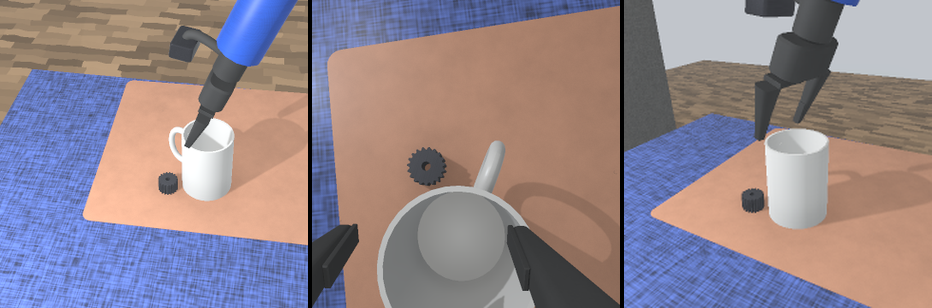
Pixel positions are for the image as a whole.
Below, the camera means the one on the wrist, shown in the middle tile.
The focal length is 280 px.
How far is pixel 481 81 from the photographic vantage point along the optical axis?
0.268 metres

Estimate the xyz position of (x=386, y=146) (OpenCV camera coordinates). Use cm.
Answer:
(-7.5, -0.7, 26.0)

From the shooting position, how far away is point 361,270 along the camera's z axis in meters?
0.245

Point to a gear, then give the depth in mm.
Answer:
(420, 164), 236 mm

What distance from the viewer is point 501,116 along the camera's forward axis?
264mm

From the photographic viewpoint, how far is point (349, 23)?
27.7cm

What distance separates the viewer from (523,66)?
0.270 m

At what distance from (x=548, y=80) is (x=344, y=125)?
0.651ft

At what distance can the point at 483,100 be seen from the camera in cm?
26.6

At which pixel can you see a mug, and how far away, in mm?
[453, 248], 244 mm

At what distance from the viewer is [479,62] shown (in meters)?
0.271

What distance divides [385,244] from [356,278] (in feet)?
0.438

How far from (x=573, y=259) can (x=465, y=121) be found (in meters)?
0.154

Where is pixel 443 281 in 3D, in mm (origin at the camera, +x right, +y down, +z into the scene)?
(-19, 105, 229)

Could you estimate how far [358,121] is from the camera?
0.862 feet

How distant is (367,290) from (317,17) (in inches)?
10.65

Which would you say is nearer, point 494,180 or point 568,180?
point 494,180
